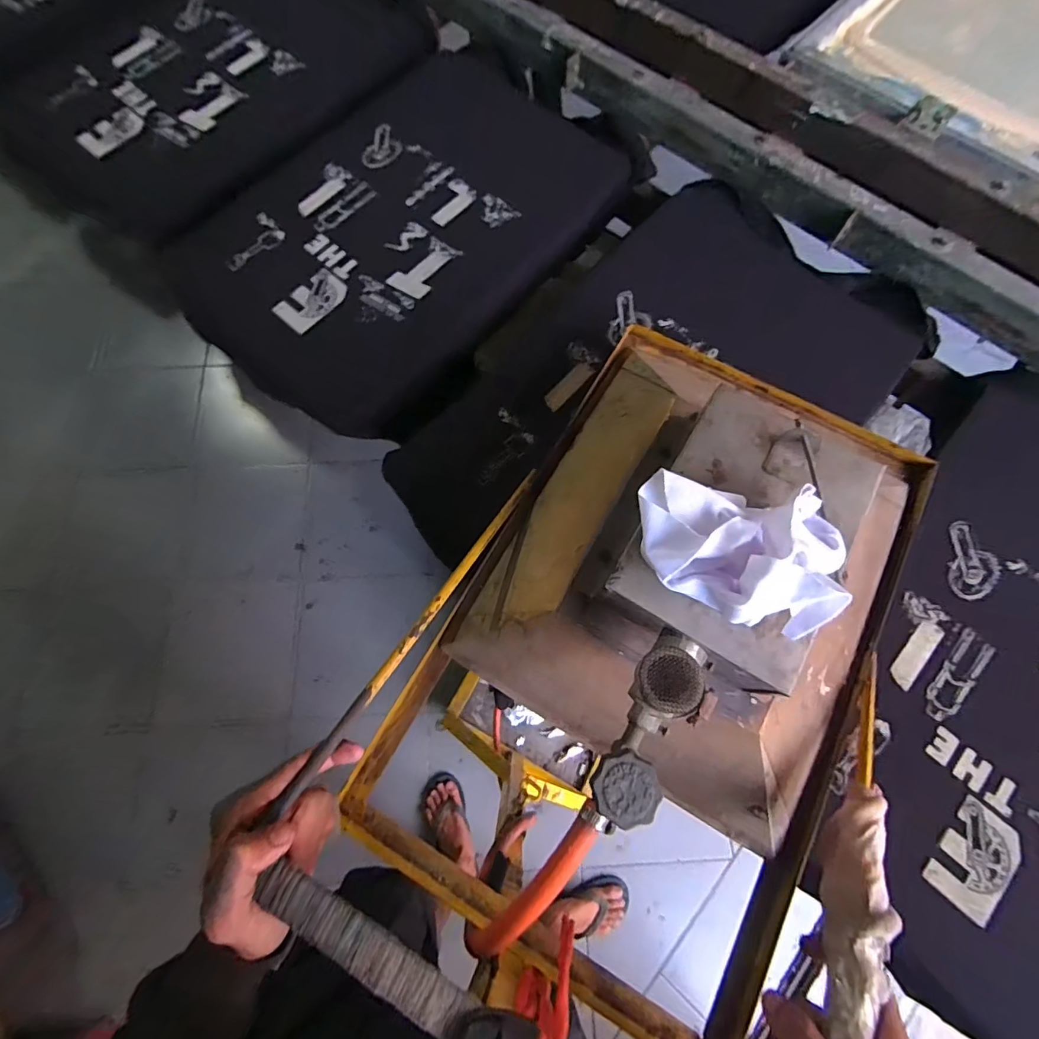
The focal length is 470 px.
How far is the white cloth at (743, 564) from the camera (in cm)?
31.6
